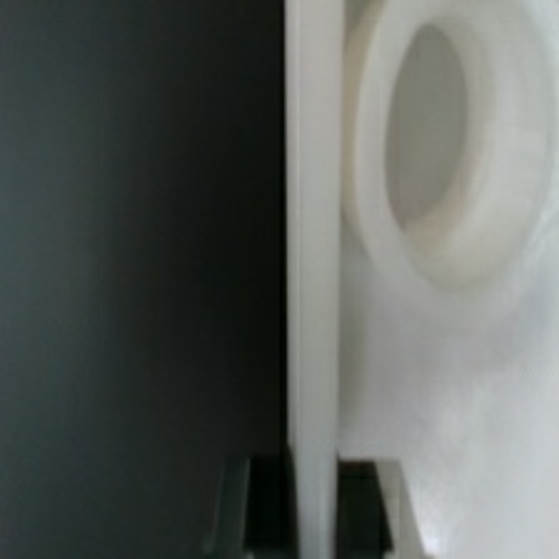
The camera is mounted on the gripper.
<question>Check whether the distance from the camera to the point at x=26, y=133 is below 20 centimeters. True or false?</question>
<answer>true</answer>
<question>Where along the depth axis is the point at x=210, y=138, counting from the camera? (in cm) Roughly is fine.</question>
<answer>about 11 centimeters</answer>
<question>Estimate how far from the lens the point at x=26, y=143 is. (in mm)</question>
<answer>about 105 millimeters</answer>
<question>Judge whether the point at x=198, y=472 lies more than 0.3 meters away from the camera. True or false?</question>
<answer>false</answer>
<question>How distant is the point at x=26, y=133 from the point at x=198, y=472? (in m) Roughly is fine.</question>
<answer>about 0.07 meters</answer>
